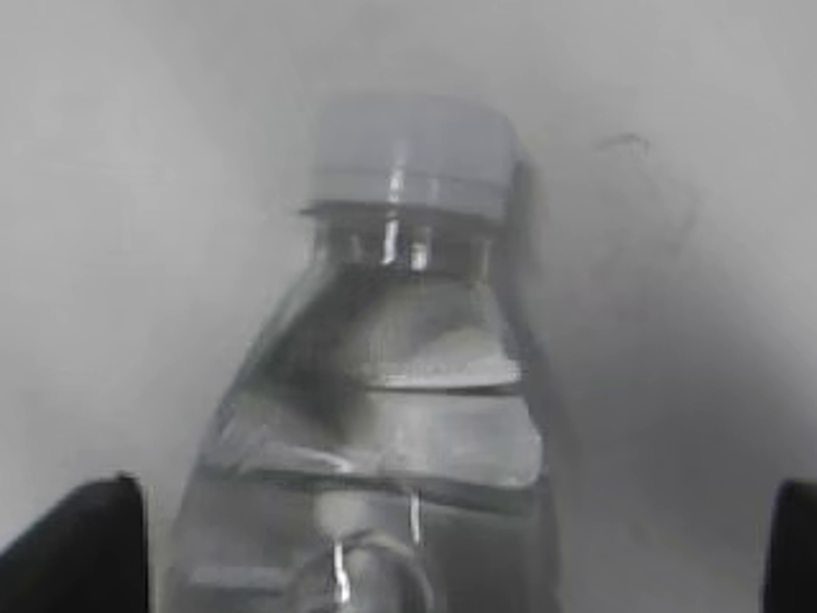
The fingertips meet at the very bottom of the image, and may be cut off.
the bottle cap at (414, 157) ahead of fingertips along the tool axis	3.8 inches
